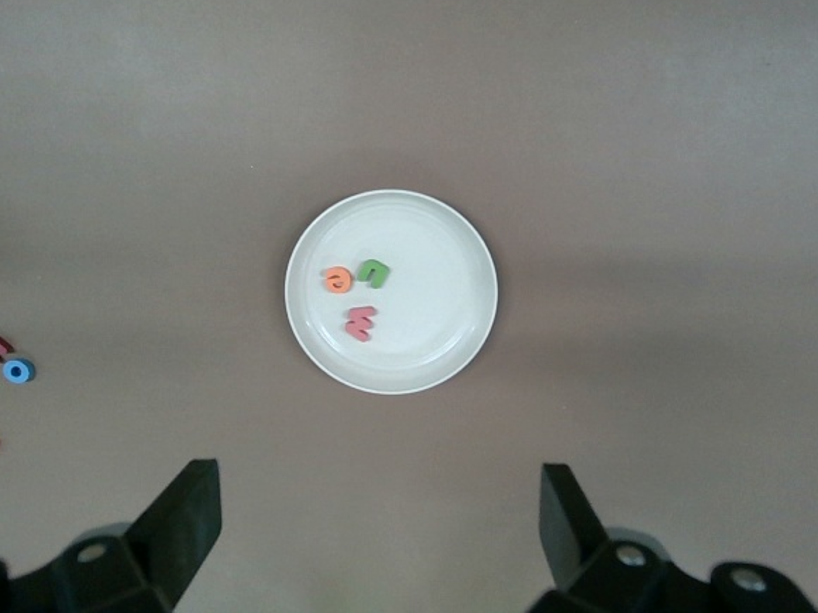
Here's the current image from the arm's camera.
Question: Depth of the beige plate from the viewer? Report lengths in cm. Reply in plain English.
Answer: Maybe 54.2 cm.

Question: how wide the beige plate is? Report lengths in cm. Reply in plain English.
Answer: roughly 19.9 cm

